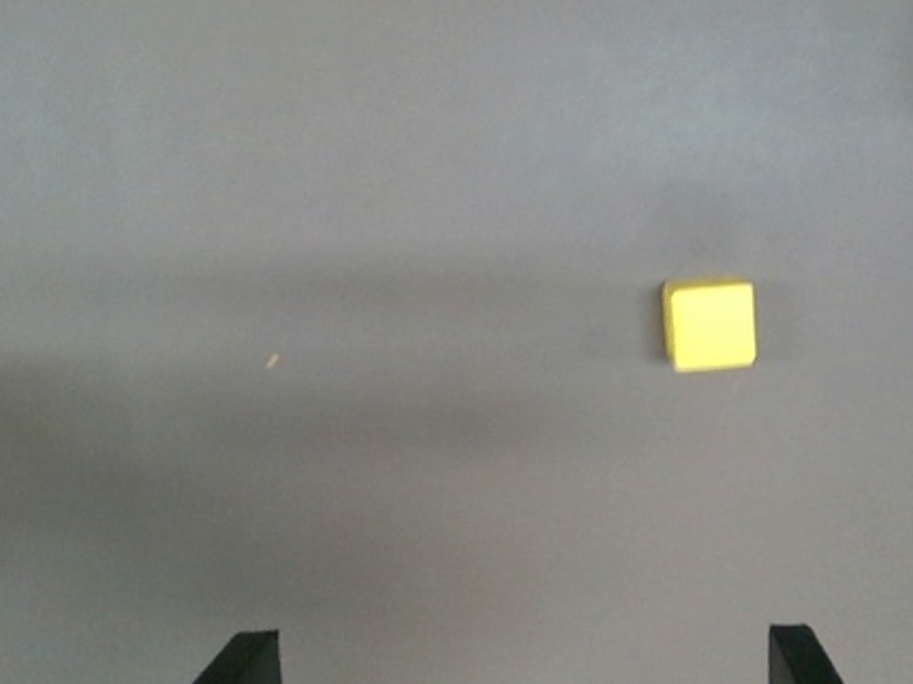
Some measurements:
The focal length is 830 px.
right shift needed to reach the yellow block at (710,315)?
yep

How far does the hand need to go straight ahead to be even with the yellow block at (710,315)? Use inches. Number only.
14

